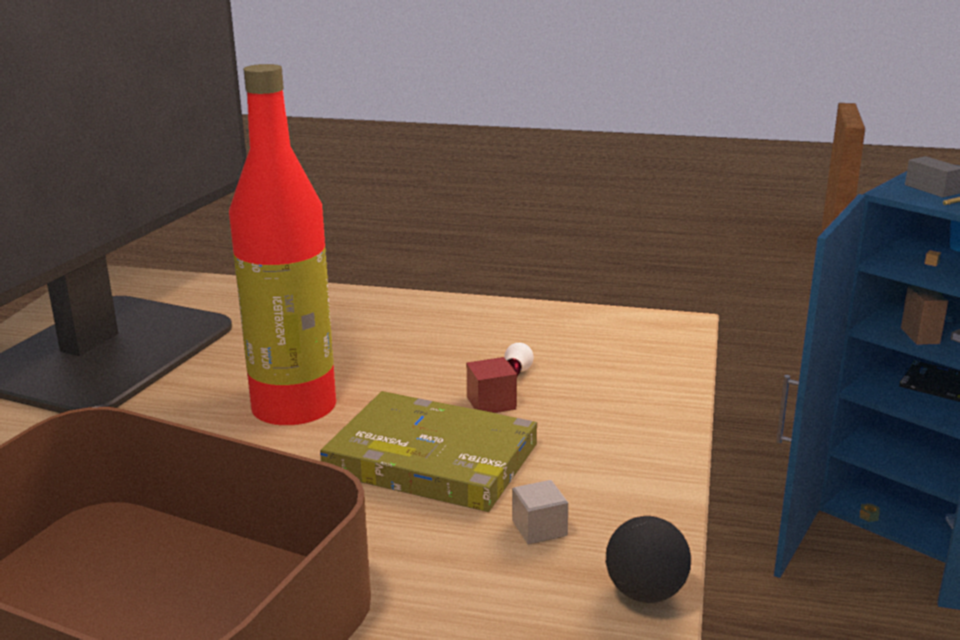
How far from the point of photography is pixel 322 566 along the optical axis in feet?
2.11

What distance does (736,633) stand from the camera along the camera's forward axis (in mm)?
2057

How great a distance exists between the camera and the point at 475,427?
0.89 meters

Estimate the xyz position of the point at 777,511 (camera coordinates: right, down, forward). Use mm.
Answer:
(666, 429, 2418)

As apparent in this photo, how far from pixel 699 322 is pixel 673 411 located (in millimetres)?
194

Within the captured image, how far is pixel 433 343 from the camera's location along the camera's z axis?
108.2 cm

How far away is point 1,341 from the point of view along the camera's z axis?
109.5 cm

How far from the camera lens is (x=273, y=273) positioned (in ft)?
2.88

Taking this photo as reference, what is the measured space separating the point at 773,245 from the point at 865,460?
5.657ft

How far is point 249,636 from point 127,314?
62.3 centimetres

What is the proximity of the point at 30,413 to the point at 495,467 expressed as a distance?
433 millimetres

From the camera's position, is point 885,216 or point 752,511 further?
point 752,511

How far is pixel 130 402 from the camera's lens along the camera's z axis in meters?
0.98

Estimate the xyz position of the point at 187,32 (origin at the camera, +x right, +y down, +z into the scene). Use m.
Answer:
(-0.296, -0.291, 1.094)

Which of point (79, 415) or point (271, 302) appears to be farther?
point (271, 302)

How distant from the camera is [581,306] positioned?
116.1cm

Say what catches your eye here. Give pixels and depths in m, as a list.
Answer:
- bulb (519,357): 1.004 m
- block (540,511): 0.770 m

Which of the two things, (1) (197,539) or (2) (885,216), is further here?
(2) (885,216)
